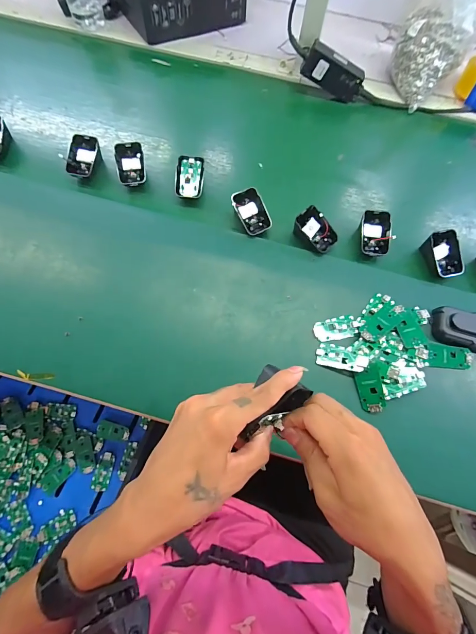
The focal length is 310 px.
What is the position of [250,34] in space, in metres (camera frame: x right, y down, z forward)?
(0.027, -0.631, 0.697)

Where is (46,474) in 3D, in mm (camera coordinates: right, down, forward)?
(-346, 285, 565)

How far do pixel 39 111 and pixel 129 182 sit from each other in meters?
0.259

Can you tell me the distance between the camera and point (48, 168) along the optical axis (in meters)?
0.560

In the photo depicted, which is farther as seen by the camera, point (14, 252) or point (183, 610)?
point (14, 252)

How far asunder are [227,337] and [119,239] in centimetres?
23.6

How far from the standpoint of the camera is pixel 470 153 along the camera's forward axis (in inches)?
26.56

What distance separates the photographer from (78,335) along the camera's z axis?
0.432 metres

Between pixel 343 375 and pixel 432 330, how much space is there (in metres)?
0.154

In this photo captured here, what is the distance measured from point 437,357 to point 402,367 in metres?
0.062

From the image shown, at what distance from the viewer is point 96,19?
2.237ft

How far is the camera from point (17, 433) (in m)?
0.589

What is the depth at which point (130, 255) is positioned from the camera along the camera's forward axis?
48.4 centimetres

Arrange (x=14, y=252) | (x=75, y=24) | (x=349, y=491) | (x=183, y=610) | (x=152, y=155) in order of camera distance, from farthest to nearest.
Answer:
(x=75, y=24)
(x=152, y=155)
(x=14, y=252)
(x=183, y=610)
(x=349, y=491)

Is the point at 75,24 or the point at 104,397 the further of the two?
the point at 75,24

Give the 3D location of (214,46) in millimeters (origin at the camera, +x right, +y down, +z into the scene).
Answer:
(-52, -587, 678)

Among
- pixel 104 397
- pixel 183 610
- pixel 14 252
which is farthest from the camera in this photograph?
pixel 14 252

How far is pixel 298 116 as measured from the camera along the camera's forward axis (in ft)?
2.165

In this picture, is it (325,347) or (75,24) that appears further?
(75,24)

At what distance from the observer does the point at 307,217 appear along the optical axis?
1.585ft

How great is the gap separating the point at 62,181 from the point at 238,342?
0.433m

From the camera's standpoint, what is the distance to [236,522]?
46.3 cm

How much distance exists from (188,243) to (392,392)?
36.9cm
